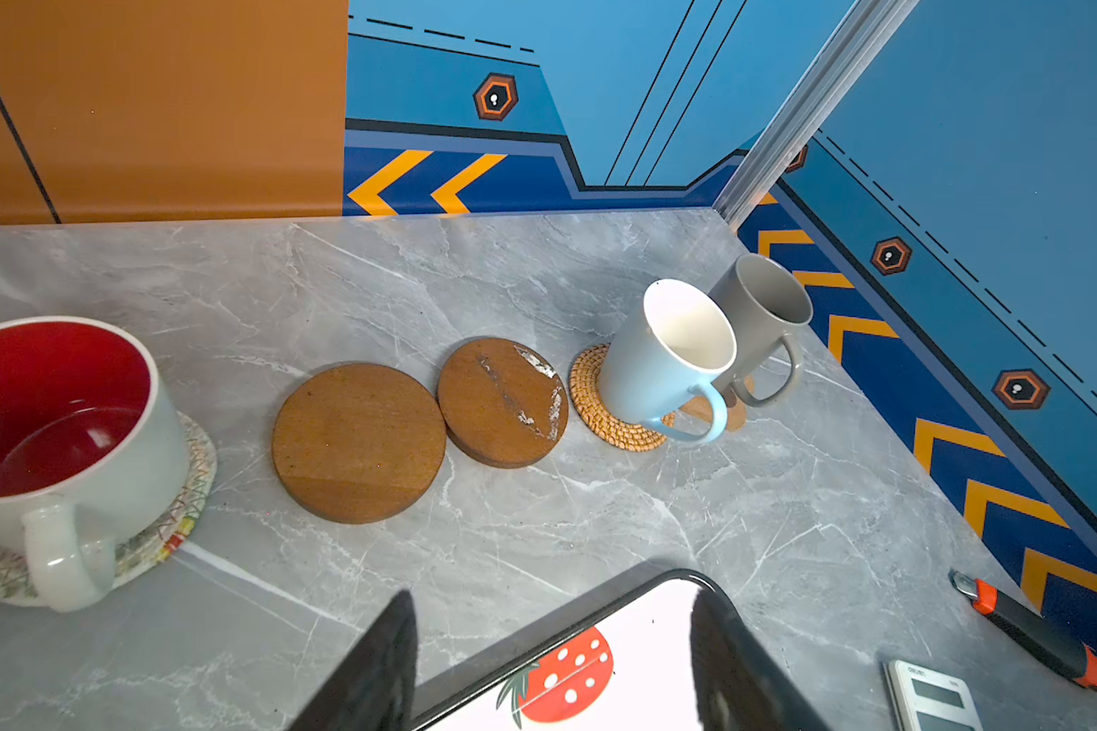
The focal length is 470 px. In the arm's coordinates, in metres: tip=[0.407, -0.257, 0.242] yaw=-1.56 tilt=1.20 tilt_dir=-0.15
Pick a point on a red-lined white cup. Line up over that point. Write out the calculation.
Red-lined white cup: at (25, 412)
Where the gripper would land: (396, 724)
Offset right in the image ≈ -0.215 m
Offset up in the image ≈ 0.115 m
Image right, in the arm's axes = (cos(yaw), sin(yaw)) = (cos(-1.56), sin(-1.56)) = (0.011, -1.000)
Image up, in the arm's axes = (-sin(yaw), cos(yaw)) = (1.000, 0.011)
Move = offset right × image right + offset up × image up = -0.215 × (0.011, -1.000) + 0.115 × (1.000, 0.011) = (0.113, 0.216) m
Target = tip + move = (0.407, -0.257) + (0.113, 0.216) = (0.520, -0.041) m
Distance to move = √(0.113² + 0.216²) = 0.244 m
Lined up before moving (within 0.02 m)? 0.244 ≥ 0.02, so no
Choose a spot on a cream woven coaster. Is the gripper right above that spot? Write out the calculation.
Cream woven coaster: at (193, 492)
Where the gripper would land: (396, 724)
Offset right in the image ≈ -0.136 m
Offset up in the image ≈ 0.098 m
Image right, in the arm's axes = (cos(yaw), sin(yaw)) = (cos(-1.56), sin(-1.56)) = (0.011, -1.000)
Image up, in the arm's axes = (-sin(yaw), cos(yaw)) = (1.000, 0.011)
Move = offset right × image right + offset up × image up = -0.136 × (0.011, -1.000) + 0.098 × (1.000, 0.011) = (0.097, 0.137) m
Target = tip + move = (0.407, -0.257) + (0.097, 0.137) = (0.504, -0.120) m
Distance to move = √(0.097² + 0.137²) = 0.168 m
Lined up (within 0.02 m)? 0.168 ≥ 0.02, so no
